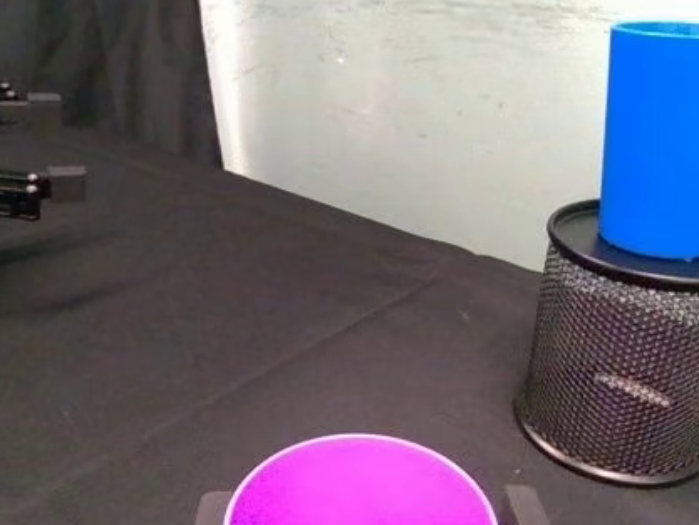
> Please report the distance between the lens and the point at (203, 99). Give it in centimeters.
99.6 cm from the camera.
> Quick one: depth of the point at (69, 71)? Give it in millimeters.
It's about 876 mm away.
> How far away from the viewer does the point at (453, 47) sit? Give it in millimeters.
787 mm from the camera.
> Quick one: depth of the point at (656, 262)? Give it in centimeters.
Maybe 25.5 cm.
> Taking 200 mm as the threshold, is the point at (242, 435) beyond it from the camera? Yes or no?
yes
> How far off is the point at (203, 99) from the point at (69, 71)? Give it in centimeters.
Looks like 19.6 cm.
